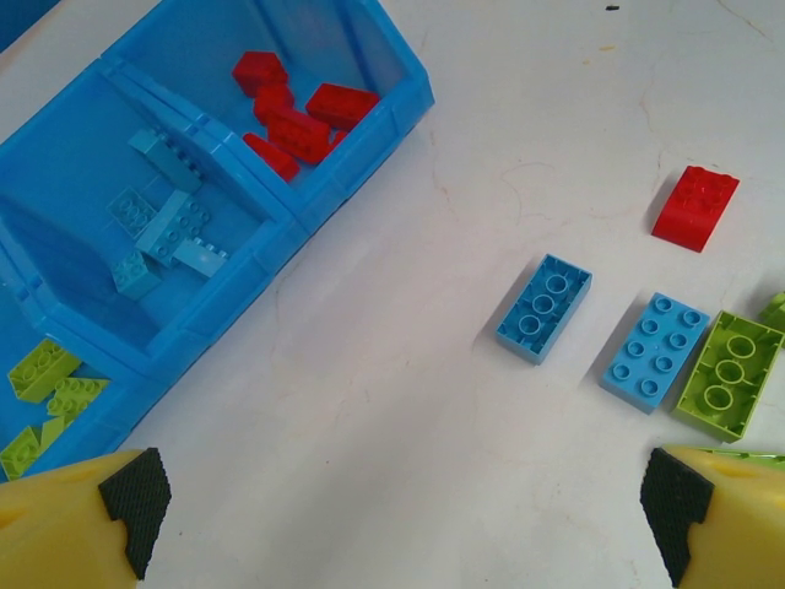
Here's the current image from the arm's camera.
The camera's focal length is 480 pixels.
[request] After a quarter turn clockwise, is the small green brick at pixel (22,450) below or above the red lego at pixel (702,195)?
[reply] above
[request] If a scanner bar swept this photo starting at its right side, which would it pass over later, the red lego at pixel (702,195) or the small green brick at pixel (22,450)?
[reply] the small green brick
